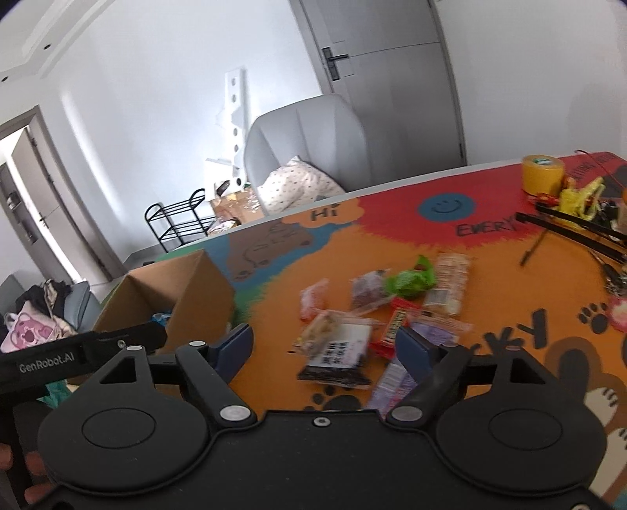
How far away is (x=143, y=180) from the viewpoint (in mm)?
2095

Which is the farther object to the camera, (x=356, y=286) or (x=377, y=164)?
(x=377, y=164)

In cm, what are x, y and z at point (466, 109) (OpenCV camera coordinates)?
(90.5, -94.3, 150.8)

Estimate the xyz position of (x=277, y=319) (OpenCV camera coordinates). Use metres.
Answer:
(-0.056, 0.074, 0.355)

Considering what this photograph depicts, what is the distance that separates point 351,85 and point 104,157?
7.104 feet

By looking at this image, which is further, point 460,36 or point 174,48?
point 174,48

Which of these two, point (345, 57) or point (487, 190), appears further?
point (345, 57)

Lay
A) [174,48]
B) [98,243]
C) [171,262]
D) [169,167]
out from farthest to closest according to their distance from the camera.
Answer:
1. [98,243]
2. [169,167]
3. [174,48]
4. [171,262]

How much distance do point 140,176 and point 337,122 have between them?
1.960m

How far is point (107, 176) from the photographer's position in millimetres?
2077

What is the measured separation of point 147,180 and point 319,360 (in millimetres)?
2478

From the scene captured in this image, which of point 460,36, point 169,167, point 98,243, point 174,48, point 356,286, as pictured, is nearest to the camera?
point 356,286

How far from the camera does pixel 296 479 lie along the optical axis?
39 millimetres

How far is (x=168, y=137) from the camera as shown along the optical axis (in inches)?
73.53

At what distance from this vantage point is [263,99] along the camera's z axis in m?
1.700

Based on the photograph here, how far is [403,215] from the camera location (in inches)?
17.72

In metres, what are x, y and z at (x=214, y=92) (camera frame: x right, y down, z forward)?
(-0.735, -1.136, 1.672)

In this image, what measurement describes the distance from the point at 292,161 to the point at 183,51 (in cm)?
145.5

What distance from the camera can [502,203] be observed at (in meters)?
0.393

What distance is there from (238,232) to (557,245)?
567mm

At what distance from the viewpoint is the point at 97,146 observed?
6.214 ft

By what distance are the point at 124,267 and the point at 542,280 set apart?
10.412ft

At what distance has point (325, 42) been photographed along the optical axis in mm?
1450
